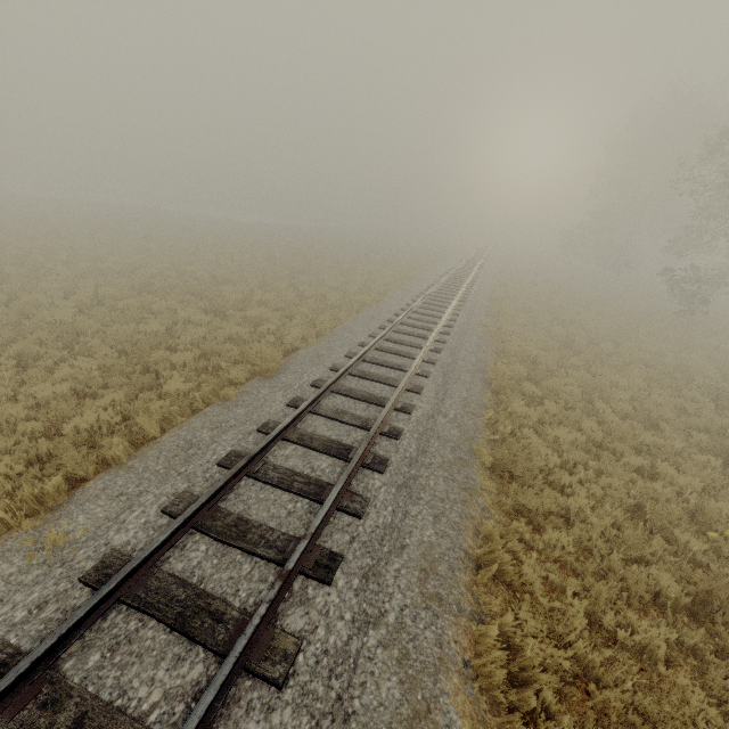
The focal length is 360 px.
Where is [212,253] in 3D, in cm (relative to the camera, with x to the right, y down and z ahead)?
(-1025, -749, 2458)

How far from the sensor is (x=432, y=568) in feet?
15.8

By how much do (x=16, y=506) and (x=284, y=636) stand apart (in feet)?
13.5

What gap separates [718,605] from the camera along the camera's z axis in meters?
5.20

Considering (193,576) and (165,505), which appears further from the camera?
(165,505)

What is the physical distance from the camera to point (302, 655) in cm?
360

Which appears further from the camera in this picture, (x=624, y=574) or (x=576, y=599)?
(x=624, y=574)

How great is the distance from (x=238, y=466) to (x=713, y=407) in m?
13.5

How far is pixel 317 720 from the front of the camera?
10.5 ft

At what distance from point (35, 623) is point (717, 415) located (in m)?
16.0

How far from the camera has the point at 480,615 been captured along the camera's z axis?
4602 mm

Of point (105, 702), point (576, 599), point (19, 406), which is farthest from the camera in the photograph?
point (19, 406)

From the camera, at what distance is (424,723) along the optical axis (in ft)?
11.0

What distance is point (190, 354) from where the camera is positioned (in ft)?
32.8

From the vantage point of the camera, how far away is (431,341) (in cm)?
1227

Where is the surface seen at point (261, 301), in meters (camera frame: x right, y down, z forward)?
(-4.39, -2.69, 15.52)

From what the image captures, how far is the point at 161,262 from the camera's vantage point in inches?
798

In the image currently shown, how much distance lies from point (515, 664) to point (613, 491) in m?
4.26

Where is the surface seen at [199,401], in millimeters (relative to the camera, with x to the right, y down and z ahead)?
(-3630, 816, 8039)

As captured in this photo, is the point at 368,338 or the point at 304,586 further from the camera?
the point at 368,338

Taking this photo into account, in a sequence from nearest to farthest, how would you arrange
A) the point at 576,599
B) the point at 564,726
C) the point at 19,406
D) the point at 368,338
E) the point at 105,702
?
1. the point at 105,702
2. the point at 564,726
3. the point at 576,599
4. the point at 19,406
5. the point at 368,338
